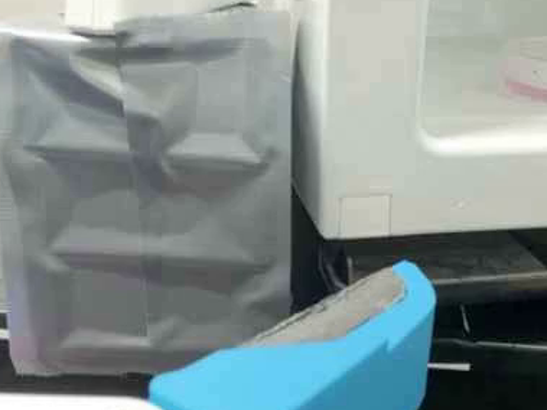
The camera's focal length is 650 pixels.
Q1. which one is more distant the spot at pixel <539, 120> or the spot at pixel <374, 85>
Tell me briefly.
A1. Looks like the spot at pixel <539, 120>.

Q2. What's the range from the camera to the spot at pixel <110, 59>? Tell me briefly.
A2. Roughly 19.4 cm from the viewpoint.

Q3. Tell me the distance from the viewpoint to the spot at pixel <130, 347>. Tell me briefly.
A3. I'd say 23.1 cm.

